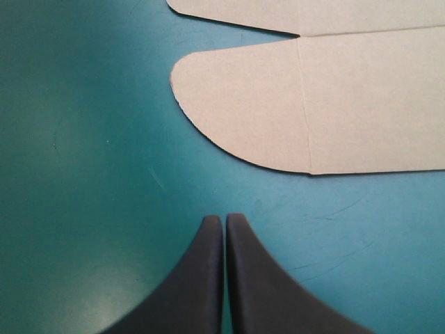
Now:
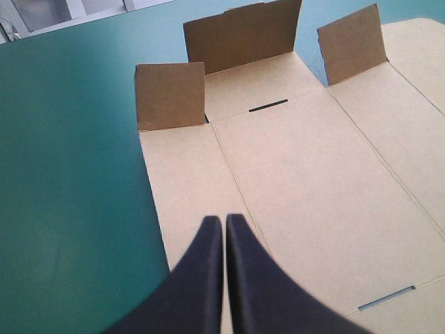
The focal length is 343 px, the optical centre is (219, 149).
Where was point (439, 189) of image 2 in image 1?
out of view
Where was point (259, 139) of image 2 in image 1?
out of view
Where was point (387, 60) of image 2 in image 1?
out of view
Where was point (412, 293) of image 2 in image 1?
out of view
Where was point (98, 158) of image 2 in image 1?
out of view
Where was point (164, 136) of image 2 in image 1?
out of view
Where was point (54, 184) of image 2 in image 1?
out of view
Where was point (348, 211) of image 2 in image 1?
[408, 16]
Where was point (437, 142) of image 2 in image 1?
out of view
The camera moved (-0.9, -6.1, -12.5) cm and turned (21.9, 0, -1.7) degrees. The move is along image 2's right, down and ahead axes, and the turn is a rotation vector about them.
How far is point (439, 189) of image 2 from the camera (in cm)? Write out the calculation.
In image 1: out of view, so can't triangulate
Depth by eye ≈ 39.4 cm
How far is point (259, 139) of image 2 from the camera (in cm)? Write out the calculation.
In image 1: out of view, so can't triangulate
Depth by eye ≈ 45.7 cm
